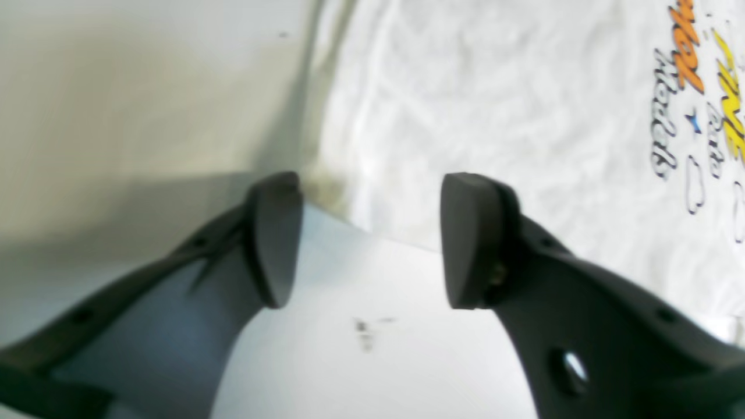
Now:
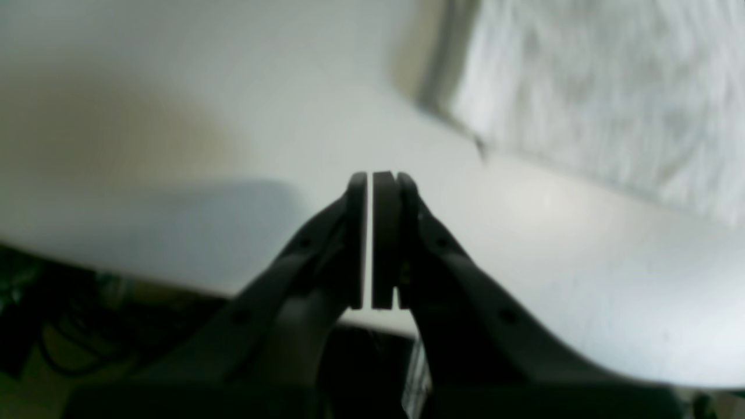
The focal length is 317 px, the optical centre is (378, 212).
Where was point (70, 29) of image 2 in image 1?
out of view
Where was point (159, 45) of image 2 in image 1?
out of view
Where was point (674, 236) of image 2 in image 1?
hidden
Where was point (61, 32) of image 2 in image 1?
out of view
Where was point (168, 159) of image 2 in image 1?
out of view
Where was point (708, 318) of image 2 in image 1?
out of view
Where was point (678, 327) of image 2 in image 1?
out of view
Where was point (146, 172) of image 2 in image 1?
out of view
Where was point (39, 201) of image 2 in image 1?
out of view
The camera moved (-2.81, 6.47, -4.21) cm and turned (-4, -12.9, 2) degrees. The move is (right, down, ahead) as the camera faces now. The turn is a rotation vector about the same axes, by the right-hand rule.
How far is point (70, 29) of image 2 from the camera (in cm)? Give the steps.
Match in image 1: out of view, so can't triangulate
Estimated depth ≈ 12.9 cm
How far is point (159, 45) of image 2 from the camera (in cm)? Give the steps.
Match in image 1: out of view, so can't triangulate
Estimated depth ≈ 13.5 cm
